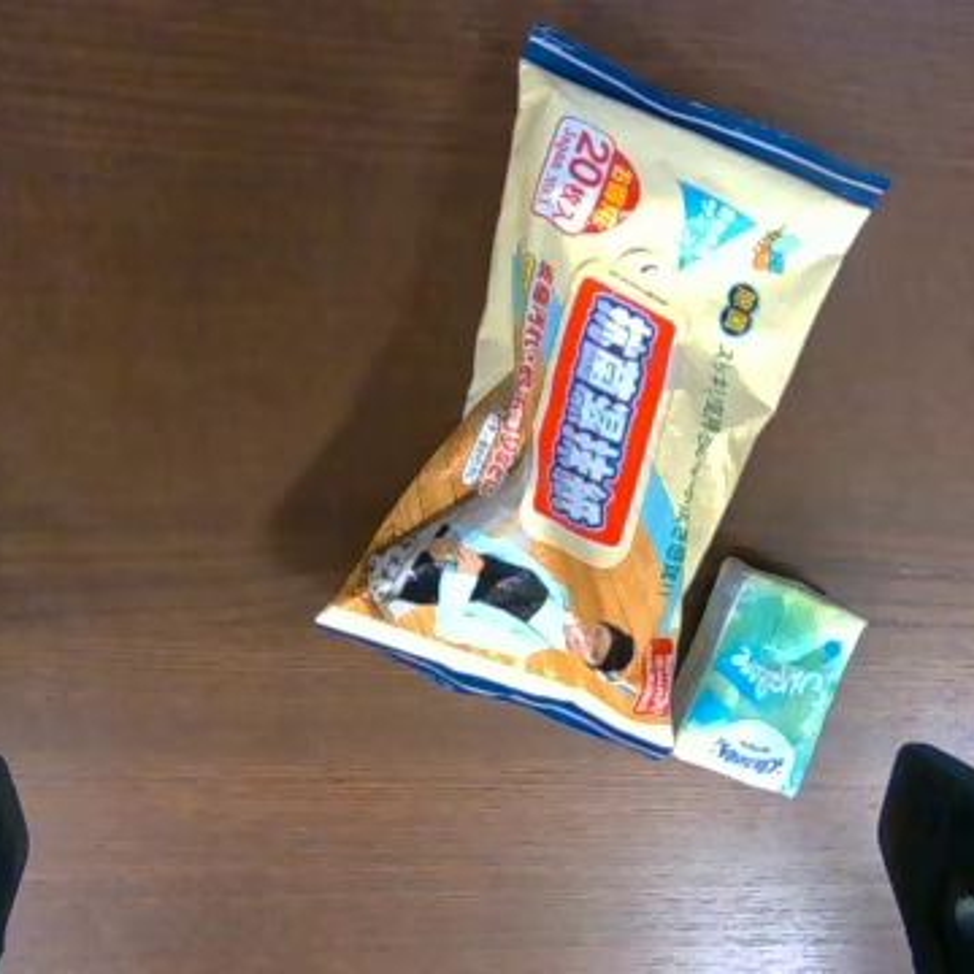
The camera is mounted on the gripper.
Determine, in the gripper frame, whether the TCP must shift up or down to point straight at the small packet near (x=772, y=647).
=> down
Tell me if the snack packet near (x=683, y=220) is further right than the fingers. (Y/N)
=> Y
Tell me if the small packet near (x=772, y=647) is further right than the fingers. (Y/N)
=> Y
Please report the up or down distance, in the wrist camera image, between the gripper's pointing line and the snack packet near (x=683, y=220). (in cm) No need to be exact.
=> up 2 cm
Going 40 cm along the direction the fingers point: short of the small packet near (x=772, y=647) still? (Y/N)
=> N
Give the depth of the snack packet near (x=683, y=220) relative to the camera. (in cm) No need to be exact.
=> 30 cm
